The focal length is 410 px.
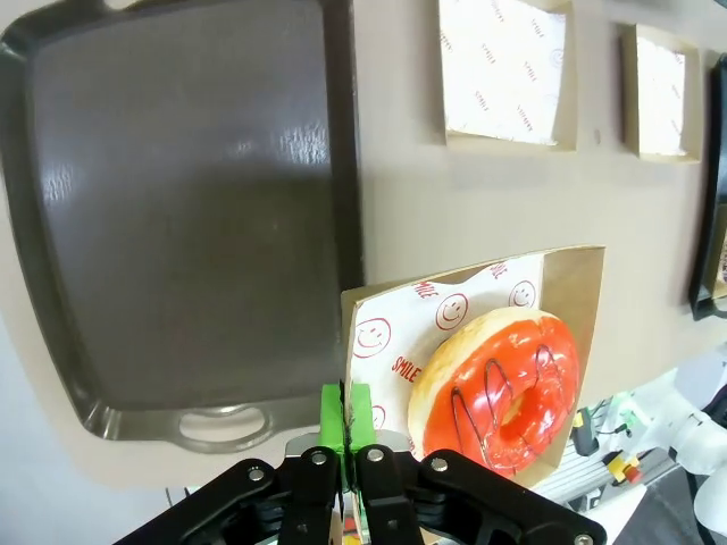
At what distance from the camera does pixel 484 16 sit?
11.34 inches

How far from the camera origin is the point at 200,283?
32.1cm

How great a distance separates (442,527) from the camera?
90 millimetres

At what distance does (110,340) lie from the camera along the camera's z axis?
1.049 feet

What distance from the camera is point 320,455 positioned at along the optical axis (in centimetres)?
10.8

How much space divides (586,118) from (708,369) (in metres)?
1.92

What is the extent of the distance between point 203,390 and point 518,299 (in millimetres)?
296

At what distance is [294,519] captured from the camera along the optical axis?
77 mm

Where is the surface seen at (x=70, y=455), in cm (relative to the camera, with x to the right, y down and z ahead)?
(-32.1, 19.7, 35.5)

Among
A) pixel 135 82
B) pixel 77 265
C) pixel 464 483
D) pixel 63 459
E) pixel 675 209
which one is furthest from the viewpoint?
pixel 675 209

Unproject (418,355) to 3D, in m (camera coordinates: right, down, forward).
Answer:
(0.024, 0.029, 0.155)

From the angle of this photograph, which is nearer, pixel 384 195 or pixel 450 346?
pixel 450 346

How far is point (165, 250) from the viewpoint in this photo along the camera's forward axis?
0.30 metres

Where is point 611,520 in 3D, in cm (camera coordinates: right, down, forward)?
(76.2, 71.5, 91.1)

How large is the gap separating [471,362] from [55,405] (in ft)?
1.34

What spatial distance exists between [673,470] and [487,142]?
4128 millimetres

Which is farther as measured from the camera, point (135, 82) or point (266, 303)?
point (266, 303)

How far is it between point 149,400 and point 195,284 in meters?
0.13

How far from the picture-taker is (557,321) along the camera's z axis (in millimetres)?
164

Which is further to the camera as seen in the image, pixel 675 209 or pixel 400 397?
pixel 675 209

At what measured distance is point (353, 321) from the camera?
0.13 m

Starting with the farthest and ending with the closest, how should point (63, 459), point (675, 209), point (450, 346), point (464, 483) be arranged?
point (675, 209) > point (63, 459) > point (450, 346) > point (464, 483)

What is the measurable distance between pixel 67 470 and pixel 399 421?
440mm
